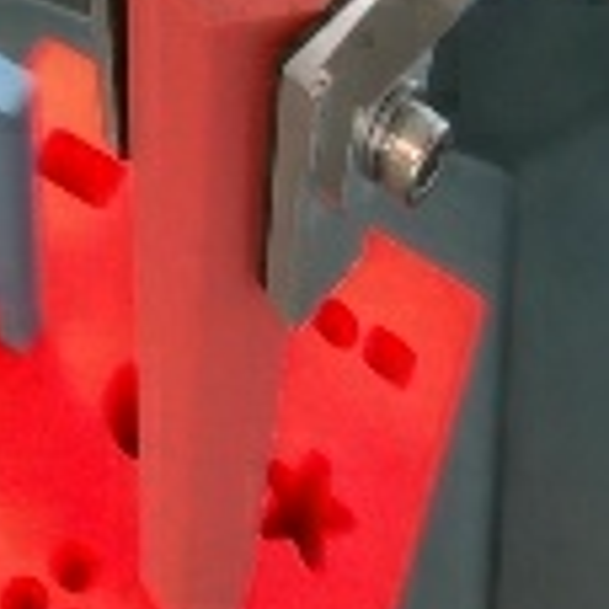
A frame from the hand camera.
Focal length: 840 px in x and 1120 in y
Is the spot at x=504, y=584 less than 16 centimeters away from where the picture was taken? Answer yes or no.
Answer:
No
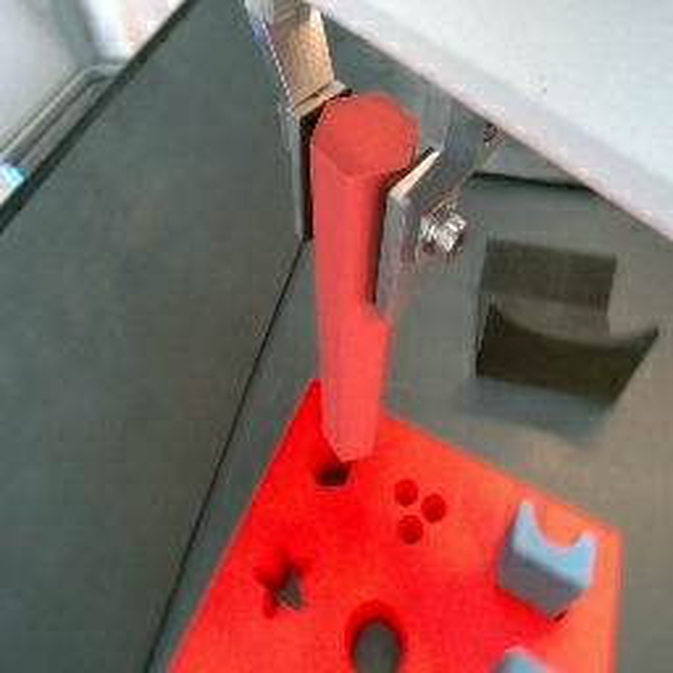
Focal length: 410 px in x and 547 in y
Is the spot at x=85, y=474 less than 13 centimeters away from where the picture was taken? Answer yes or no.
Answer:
No
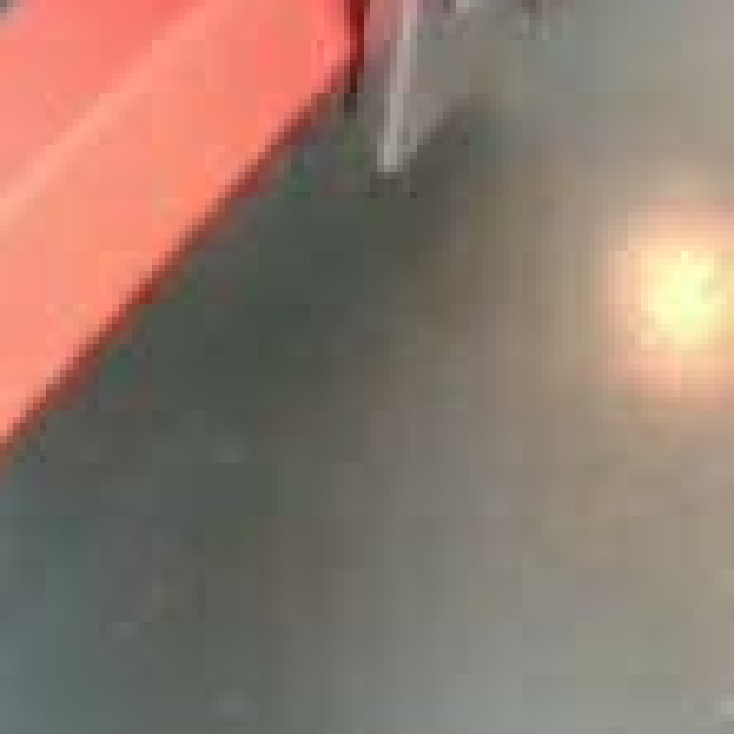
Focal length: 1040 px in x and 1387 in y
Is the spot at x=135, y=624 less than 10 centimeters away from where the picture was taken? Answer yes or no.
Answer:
No
